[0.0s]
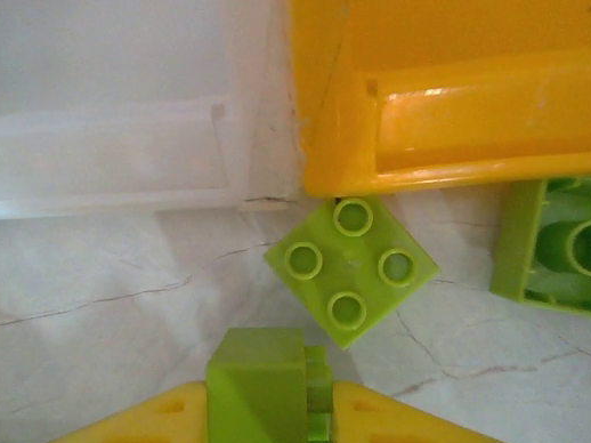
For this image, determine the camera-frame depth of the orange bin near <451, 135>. 91 millimeters
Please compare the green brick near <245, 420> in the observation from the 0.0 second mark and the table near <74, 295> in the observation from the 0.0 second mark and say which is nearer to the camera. the green brick
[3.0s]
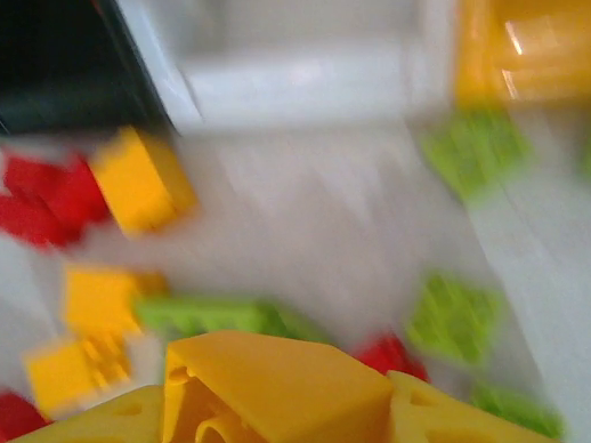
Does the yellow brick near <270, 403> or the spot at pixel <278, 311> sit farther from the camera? the spot at pixel <278, 311>
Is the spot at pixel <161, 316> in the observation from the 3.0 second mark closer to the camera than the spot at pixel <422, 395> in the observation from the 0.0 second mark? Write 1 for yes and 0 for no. 0
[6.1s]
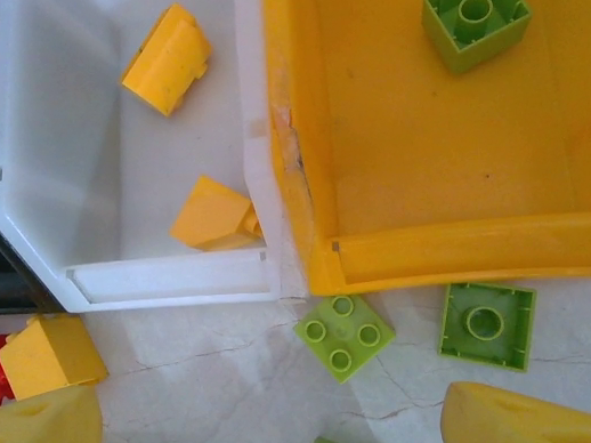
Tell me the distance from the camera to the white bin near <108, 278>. 196 millimeters
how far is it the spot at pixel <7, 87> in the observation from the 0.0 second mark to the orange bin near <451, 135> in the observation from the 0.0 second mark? 134 millimeters
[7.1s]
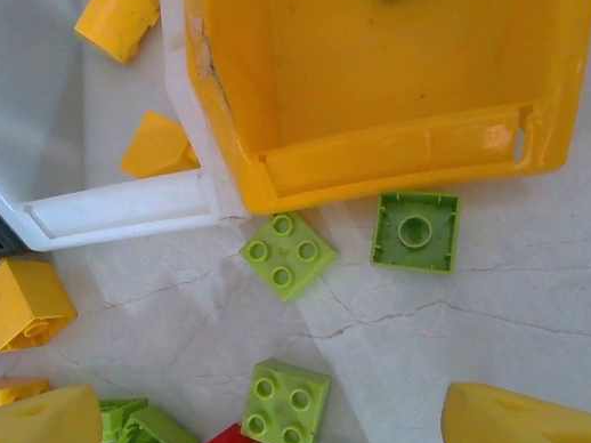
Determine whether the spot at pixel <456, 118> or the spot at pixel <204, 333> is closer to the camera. the spot at pixel <456, 118>
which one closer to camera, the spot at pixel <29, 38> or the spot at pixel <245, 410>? the spot at pixel <245, 410>
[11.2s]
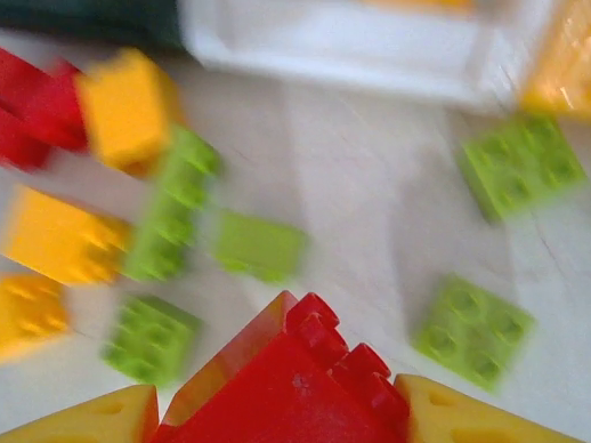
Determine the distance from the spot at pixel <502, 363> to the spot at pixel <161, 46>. 177 millimeters
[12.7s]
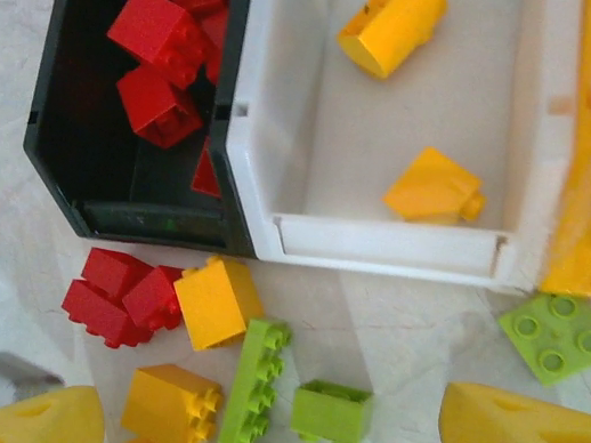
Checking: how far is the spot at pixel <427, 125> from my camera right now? 238 millimeters
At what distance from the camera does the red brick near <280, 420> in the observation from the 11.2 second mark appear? 76 millimeters
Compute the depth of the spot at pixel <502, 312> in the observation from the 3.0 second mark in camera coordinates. 195 millimeters
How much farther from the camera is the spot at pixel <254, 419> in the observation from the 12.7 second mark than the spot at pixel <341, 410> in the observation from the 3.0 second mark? 152 millimeters
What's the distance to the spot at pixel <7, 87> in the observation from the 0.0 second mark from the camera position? 138 millimeters
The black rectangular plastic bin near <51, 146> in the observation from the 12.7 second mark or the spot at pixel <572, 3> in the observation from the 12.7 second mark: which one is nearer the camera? the spot at pixel <572, 3> in the observation from the 12.7 second mark
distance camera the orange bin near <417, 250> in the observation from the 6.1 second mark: 168 millimeters
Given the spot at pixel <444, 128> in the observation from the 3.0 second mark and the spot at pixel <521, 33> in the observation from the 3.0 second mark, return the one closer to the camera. the spot at pixel <521, 33> in the observation from the 3.0 second mark
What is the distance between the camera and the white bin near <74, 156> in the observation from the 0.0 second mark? 97 millimeters
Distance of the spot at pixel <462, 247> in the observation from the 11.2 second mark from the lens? 186 millimeters
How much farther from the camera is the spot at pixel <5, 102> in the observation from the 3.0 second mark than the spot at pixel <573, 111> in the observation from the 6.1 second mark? 33 millimeters
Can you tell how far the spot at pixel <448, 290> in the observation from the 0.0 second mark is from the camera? 130 millimeters
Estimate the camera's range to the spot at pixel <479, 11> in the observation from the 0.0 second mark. 128 millimeters
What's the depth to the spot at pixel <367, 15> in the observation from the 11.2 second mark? 156 millimeters
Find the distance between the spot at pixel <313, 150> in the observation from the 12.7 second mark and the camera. 255 millimeters
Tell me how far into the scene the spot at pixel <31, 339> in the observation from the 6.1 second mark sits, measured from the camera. 214 millimeters
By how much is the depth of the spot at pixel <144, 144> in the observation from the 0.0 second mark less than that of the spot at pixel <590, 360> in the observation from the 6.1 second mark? 91 millimeters
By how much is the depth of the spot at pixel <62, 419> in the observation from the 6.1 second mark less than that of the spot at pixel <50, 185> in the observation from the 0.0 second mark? 28 millimeters
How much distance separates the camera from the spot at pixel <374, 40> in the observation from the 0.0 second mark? 129 millimeters
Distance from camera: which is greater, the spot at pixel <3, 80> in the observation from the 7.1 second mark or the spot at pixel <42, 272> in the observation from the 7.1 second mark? the spot at pixel <42, 272> in the observation from the 7.1 second mark
